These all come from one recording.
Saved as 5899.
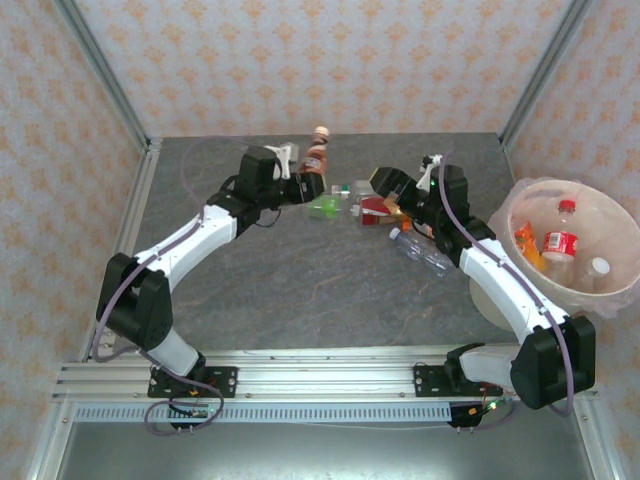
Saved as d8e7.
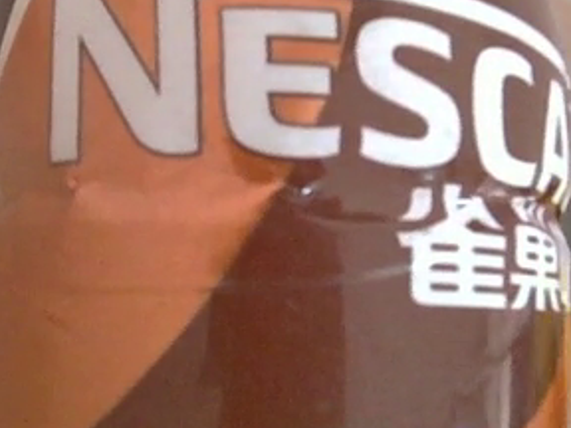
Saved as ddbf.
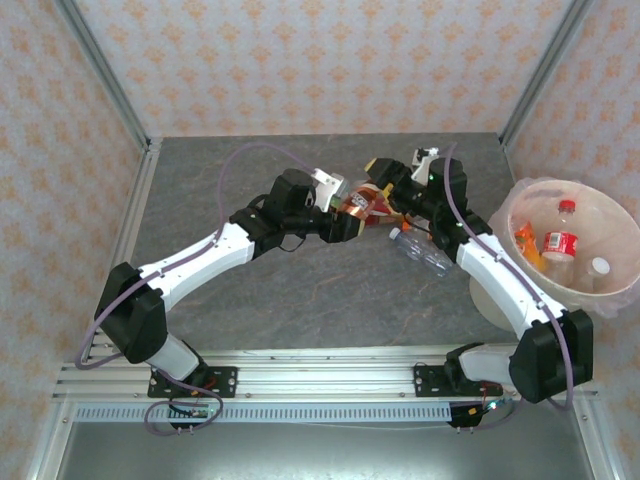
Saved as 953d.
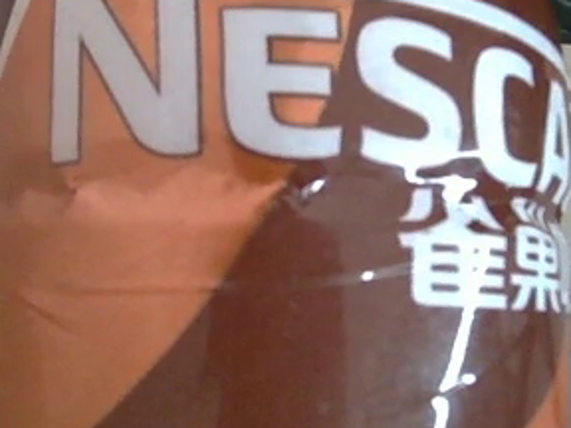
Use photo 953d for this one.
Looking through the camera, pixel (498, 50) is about 55 mm away.
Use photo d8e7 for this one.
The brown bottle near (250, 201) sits 47 mm from the camera.
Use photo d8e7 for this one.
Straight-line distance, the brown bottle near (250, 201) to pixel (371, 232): 7 mm.
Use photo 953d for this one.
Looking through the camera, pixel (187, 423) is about 46 mm away.
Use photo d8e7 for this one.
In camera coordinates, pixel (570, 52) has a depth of 701 mm.
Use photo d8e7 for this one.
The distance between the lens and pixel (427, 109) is 49 mm.
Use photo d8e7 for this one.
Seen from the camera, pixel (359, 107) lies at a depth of 48 mm.
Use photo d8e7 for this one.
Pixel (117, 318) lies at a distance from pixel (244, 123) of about 14 mm.
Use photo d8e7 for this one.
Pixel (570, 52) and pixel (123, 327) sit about 721 mm from each other.
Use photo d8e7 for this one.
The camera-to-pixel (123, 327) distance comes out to 47 mm.
